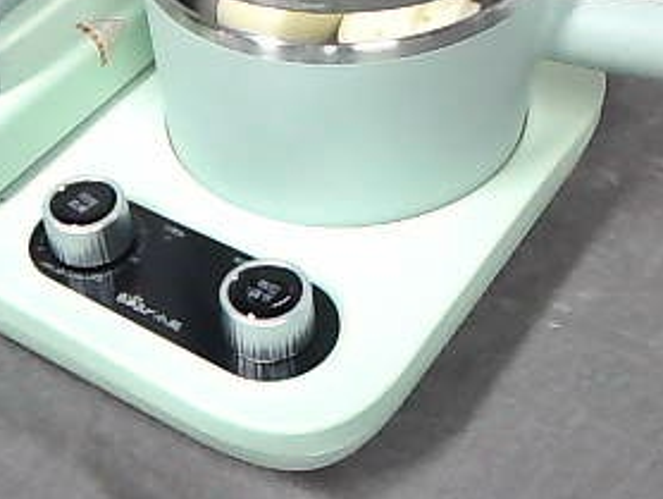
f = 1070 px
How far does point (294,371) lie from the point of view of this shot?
14.7 inches

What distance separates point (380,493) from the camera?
15.8 inches

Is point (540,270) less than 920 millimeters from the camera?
yes

